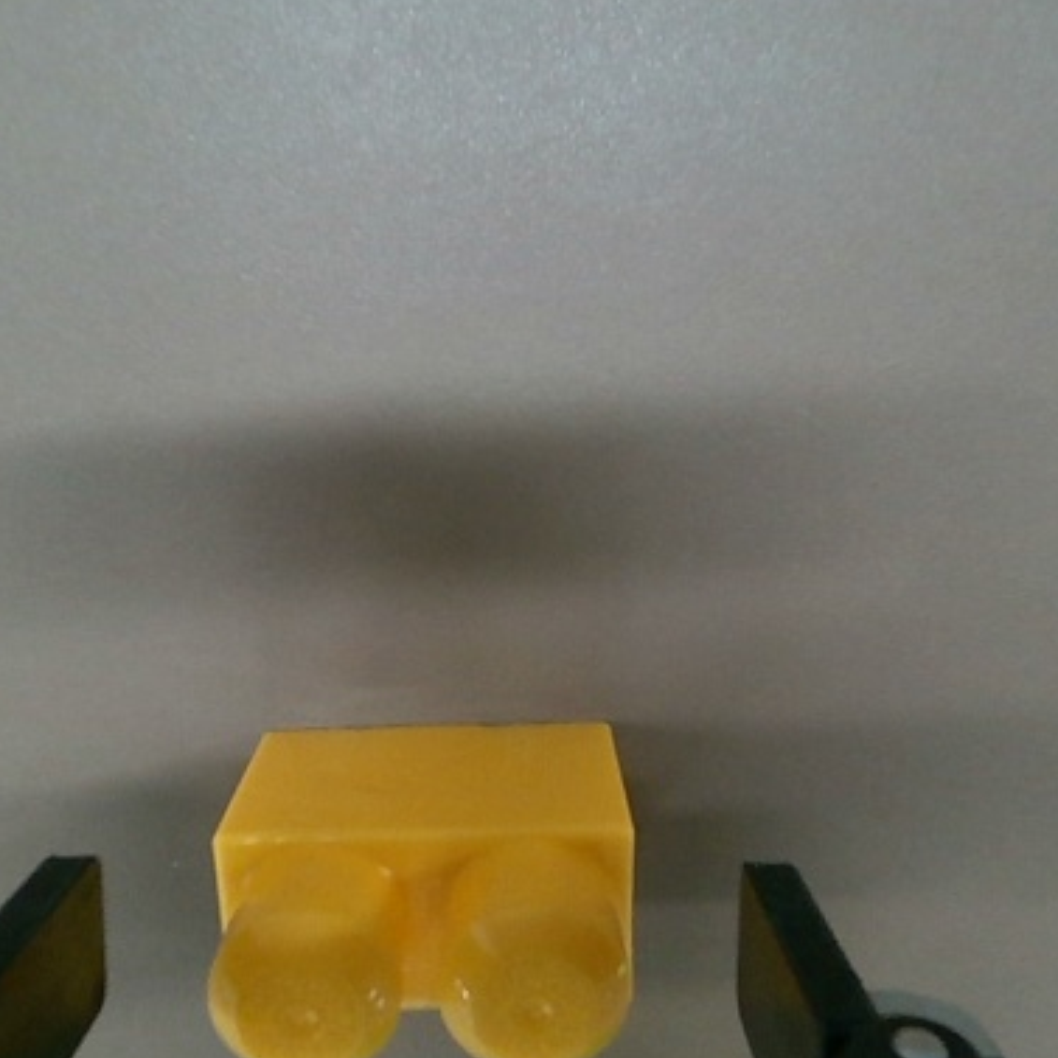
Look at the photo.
- What's the grasp width for the yellow block located at 413,868, in cm? Answer in a sentence.
- To fit around the yellow block located at 413,868, the fingers should spread 6.0 cm.
- Need depth of the yellow block located at 413,868 from the camera. Give it in cm. Answer in a sentence.
- The camera is separated from the yellow block located at 413,868 by 16.0 cm.
